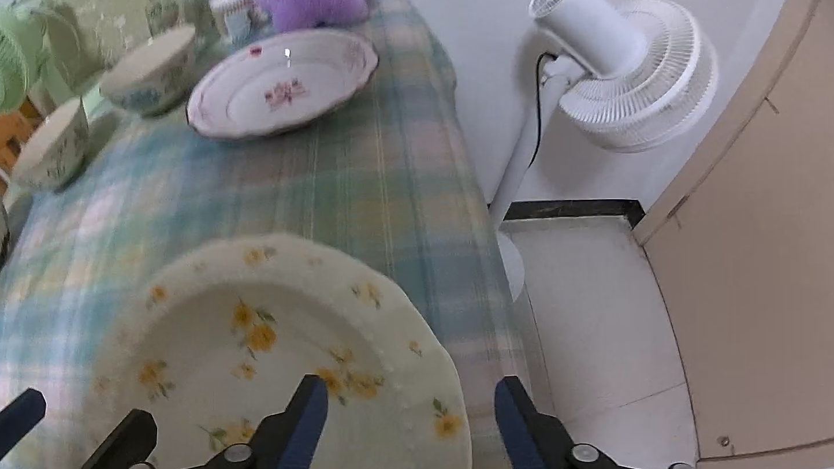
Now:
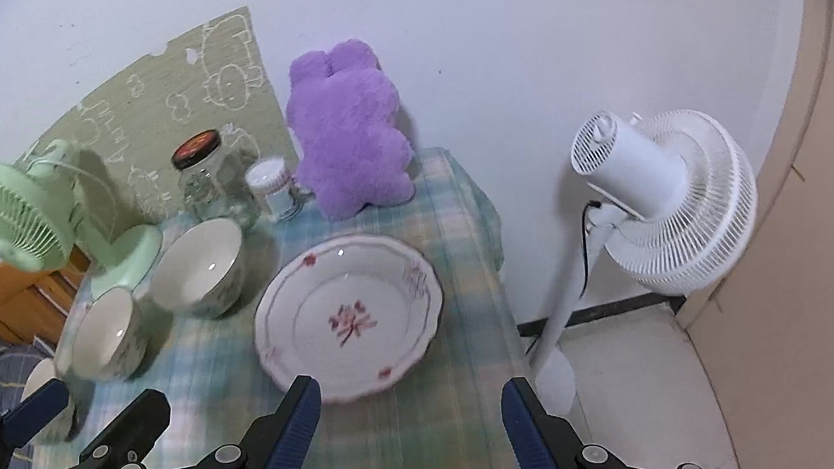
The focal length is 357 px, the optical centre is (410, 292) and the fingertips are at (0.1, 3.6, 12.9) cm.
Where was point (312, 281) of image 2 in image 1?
[254, 68]
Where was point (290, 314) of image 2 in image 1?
[227, 92]
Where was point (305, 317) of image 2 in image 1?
[241, 95]
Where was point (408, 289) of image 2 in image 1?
[346, 65]
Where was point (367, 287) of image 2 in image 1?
[306, 70]
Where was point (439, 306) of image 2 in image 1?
[373, 65]
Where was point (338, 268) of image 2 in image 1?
[281, 58]
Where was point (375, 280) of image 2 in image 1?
[315, 64]
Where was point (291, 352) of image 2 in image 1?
[223, 116]
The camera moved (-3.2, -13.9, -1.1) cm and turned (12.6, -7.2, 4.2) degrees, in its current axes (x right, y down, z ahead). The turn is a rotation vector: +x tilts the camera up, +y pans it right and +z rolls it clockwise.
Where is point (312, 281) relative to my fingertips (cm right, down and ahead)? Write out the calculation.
Same point in image 1: (254, 68)
Lens distortion: too large to triangulate
Depth by eye ~ 36.1 cm
Right of the camera ~ -10.2 cm
Down from the camera ~ -1.2 cm
Offset = (right, down, depth) - fingertips = (-10.2, -1.2, 36.1) - (0.1, 3.6, 12.9) = (-10.3, -4.8, 23.2) cm
Would the fingertips close on that exact spot? no
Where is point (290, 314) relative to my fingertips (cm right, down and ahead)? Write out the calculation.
Same point in image 1: (227, 92)
Lens distortion: too large to triangulate
Depth by eye ~ 34.2 cm
Right of the camera ~ -12.0 cm
Down from the camera ~ 2.2 cm
Offset = (right, down, depth) - fingertips = (-12.0, 2.2, 34.2) - (0.1, 3.6, 12.9) = (-12.1, -1.4, 21.3) cm
Would the fingertips close on that exact spot? no
